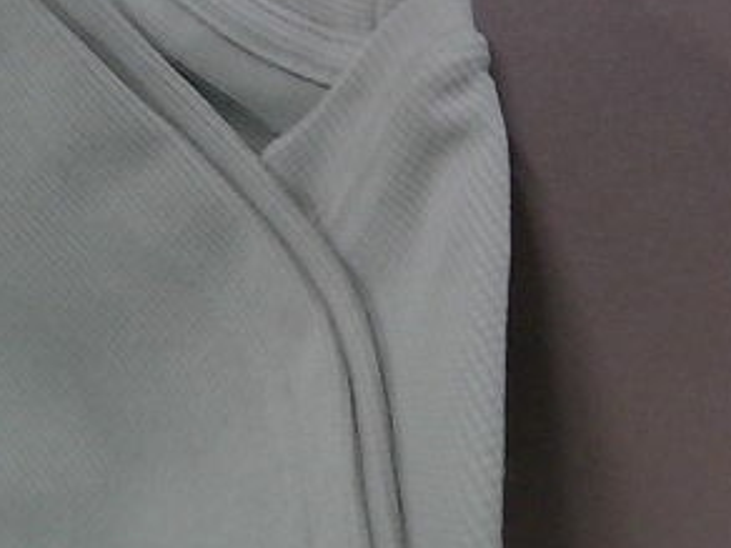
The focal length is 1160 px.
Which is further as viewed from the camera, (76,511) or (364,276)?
(76,511)

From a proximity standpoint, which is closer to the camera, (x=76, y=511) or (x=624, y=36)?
(x=624, y=36)

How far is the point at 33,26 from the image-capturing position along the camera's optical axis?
26.0 cm

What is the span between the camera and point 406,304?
9.09 inches

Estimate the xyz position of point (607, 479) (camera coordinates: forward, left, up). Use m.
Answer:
(0.250, -0.052, -0.044)

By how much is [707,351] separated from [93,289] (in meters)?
0.14

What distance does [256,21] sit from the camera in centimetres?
25.5

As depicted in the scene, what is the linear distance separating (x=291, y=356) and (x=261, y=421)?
0.60 inches

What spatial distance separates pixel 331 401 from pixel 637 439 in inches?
2.66

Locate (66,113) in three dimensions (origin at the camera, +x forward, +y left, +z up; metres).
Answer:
(0.257, 0.067, 0.036)

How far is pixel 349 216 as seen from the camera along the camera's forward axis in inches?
9.65

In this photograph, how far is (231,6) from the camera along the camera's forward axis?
10.05 inches

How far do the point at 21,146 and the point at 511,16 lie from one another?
11.3 centimetres

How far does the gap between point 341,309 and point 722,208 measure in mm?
82

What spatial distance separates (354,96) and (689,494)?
4.36 inches

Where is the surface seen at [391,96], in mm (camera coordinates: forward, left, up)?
(243, -6, 38)

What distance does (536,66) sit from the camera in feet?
0.81

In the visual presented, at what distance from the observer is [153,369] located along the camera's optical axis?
25.8 centimetres

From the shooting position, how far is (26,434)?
10.49 inches

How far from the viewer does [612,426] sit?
0.818 feet
